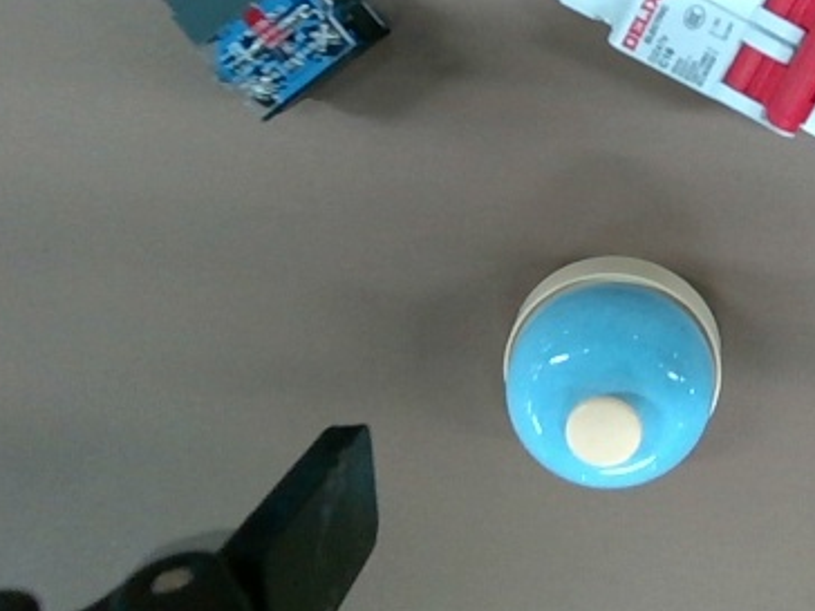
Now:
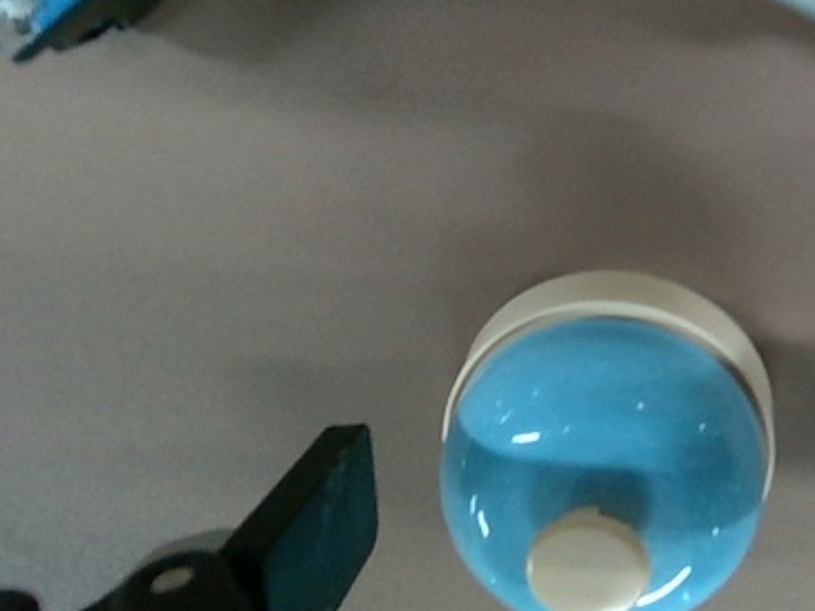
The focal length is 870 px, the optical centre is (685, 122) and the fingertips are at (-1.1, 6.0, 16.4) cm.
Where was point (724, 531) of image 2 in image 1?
[691, 412]
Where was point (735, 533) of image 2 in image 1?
[698, 414]
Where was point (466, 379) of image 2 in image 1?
[523, 322]
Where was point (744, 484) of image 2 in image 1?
[703, 384]
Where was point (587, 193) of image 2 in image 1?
[602, 203]
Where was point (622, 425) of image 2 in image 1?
[624, 348]
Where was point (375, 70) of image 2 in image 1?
[465, 124]
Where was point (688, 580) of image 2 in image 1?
[669, 443]
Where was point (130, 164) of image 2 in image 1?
[301, 183]
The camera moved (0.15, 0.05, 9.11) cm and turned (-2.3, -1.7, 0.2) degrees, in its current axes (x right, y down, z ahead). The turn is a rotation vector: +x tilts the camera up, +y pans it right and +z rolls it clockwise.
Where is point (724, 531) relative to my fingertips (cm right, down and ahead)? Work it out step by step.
In image 1: (691, 412)
Lens distortion: small
With the camera's turn undone = (691, 412) rotated by (2.3, 1.7, -0.2) degrees = (718, 374)
Parallax in y = 374 - 531 = -157 px
Pixels from centre = 374 - 122 = 252 px
Depth = (focal length * move down - pixels from centre * move ahead) / parallax = (870 * 0.05 - 252 * 9.11) / (-157) = (43.5 - 2295.72) / (-157) = -2252.22 / (-157) = 14.3 cm
Right of the camera = (x - centre x) * depth / focal length = (724 - 685) * 14.3 / 870 = 0.6 cm
Down from the camera = (y - centre y) * depth / focal length = (531 - 122) * 14.3 / 870 = 6.7 cm
Offset = (right, down, depth) - fingertips = (0.6, 6.7, 14.3) - (-1.1, 6.0, 16.4) = (1.7, 0.7, -2.1) cm
Would closing now pinch that exact spot? yes
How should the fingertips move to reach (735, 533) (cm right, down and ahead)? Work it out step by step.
In image 1: (698, 414)
Lens distortion: small
With the camera's turn undone = (698, 414) rotated by (2.3, 1.7, -0.2) degrees = (724, 376)
Parallax in y = 376 - 533 = -157 px
Pixels from centre = 376 - 122 = 254 px
Depth = (focal length * move down - pixels from centre * move ahead) / parallax = (870 * 0.05 - 254 * 9.11) / (-157) = (43.5 - 2313.94) / (-157) = -2270.44 / (-157) = 14.5 cm
Right of the camera = (x - centre x) * depth / focal length = (735 - 685) * 14.5 / 870 = 0.8 cm
Down from the camera = (y - centre y) * depth / focal length = (533 - 122) * 14.5 / 870 = 6.8 cm
Offset = (right, down, depth) - fingertips = (0.8, 6.8, 14.5) - (-1.1, 6.0, 16.4) = (1.9, 0.8, -1.9) cm
Would closing now pinch that exact spot? yes
